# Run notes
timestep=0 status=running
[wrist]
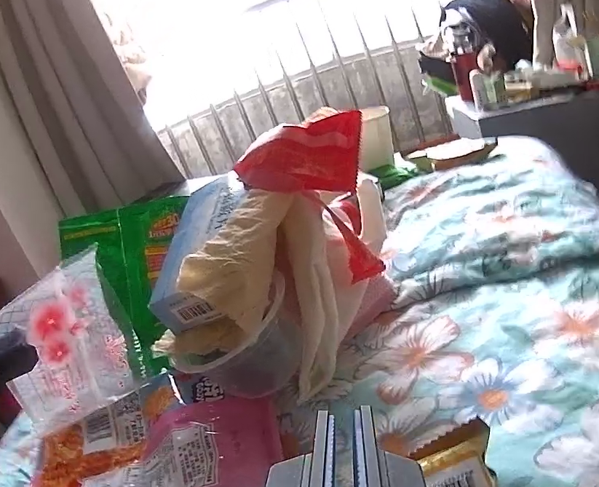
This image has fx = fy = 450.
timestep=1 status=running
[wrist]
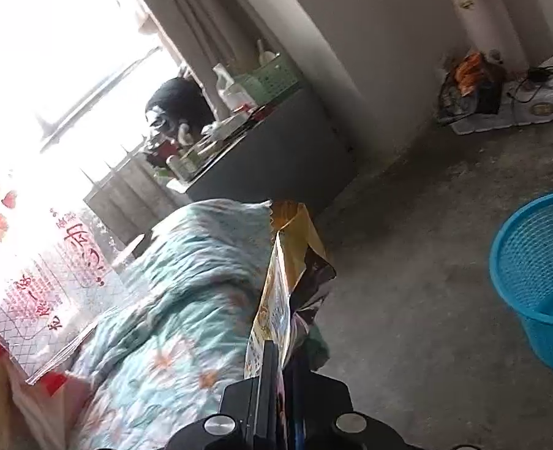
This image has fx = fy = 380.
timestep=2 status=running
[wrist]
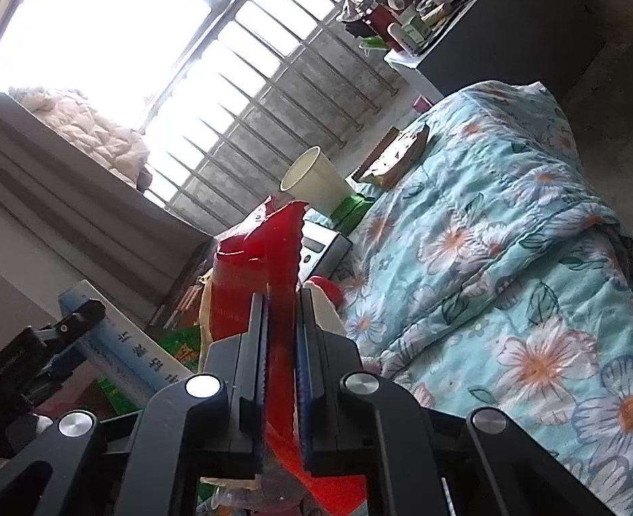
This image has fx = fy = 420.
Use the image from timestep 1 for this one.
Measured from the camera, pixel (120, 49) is 93 inches away.
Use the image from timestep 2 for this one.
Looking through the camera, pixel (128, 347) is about 11 inches away.
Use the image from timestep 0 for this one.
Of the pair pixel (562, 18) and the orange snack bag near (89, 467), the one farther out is pixel (562, 18).
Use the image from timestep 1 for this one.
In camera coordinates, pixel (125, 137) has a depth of 93 inches.
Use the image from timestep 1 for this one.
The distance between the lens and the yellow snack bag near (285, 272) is 5 inches.
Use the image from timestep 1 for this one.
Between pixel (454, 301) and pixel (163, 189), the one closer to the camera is pixel (454, 301).
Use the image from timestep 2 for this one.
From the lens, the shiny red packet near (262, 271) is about 5 inches away.
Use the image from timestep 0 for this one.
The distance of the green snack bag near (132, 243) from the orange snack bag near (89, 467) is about 9 inches.
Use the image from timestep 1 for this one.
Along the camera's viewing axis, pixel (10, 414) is 11 inches out.
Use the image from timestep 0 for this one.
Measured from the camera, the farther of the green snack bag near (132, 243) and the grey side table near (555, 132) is the grey side table.
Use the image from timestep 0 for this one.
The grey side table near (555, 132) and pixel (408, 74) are 57 inches apart.
